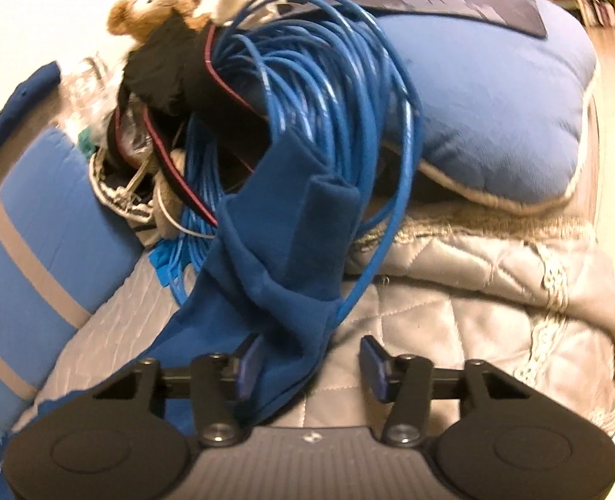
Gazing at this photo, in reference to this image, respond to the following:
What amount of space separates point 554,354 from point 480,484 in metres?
0.123

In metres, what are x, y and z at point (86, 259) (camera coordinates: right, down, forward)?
(-0.373, 0.011, 0.439)

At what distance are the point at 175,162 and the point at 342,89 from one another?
23.6 cm

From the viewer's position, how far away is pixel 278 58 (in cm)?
19.1

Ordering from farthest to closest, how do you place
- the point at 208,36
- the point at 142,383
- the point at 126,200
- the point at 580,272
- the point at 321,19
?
1. the point at 126,200
2. the point at 208,36
3. the point at 321,19
4. the point at 580,272
5. the point at 142,383

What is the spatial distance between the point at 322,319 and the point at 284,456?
0.318 ft

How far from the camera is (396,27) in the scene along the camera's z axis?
0.186m

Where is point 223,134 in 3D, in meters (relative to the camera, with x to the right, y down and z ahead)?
(-0.078, -0.108, 0.273)

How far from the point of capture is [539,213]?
0.144 metres

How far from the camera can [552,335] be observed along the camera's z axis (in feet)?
0.404

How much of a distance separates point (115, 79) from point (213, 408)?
2.077 feet

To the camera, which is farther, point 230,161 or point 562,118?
point 230,161

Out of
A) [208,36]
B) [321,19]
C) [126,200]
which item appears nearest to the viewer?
[321,19]

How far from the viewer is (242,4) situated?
280 millimetres

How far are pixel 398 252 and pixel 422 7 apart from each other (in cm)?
20.1

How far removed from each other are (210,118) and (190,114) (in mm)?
90

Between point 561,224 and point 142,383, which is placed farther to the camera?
point 561,224

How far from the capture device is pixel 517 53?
0.485 feet

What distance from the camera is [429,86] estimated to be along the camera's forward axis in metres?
0.158

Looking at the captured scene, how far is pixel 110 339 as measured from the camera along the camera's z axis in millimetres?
351

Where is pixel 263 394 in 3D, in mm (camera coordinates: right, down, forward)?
(-20, 65, 130)

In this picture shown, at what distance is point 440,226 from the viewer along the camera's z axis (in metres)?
0.174

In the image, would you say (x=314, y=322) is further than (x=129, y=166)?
No
